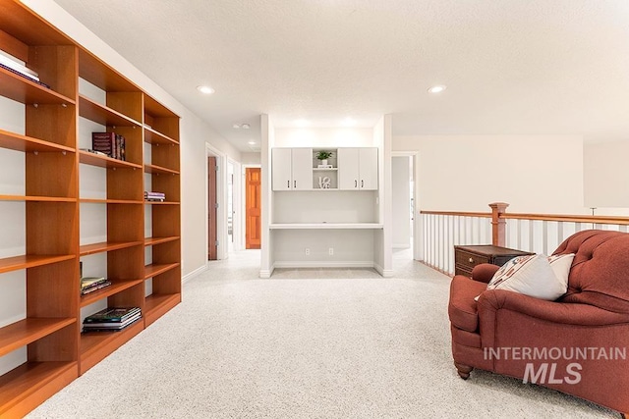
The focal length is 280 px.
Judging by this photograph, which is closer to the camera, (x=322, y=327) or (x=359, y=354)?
(x=359, y=354)

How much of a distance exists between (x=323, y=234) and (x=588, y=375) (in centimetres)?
377

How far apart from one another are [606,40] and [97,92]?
14.0 ft

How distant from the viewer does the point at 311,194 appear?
493cm

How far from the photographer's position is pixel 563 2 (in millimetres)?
1911

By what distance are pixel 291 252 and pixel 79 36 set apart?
3764 mm

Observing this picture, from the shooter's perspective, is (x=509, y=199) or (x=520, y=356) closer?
(x=520, y=356)

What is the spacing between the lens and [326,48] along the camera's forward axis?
2.46 metres

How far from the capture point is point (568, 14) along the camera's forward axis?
2.02 meters

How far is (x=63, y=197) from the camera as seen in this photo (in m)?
1.74

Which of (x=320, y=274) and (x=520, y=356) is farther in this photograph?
(x=320, y=274)

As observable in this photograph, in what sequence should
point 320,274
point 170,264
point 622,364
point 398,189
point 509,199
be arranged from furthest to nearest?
point 398,189 > point 509,199 > point 320,274 > point 170,264 > point 622,364

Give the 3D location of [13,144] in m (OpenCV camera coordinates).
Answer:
(-1.69, -0.36, 1.59)

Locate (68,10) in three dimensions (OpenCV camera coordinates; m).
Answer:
(-1.74, -1.41, 2.01)

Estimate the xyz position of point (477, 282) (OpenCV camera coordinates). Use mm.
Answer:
(1248, 558, 2184)

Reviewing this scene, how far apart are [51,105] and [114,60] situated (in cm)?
98

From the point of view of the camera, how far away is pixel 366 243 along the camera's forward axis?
4.97m

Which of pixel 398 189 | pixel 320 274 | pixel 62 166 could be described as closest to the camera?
pixel 62 166

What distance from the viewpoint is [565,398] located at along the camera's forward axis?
59.8 inches

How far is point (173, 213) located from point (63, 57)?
5.53 feet

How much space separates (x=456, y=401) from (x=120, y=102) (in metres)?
3.30

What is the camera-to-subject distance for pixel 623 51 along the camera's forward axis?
254 centimetres

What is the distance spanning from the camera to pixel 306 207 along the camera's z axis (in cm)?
495
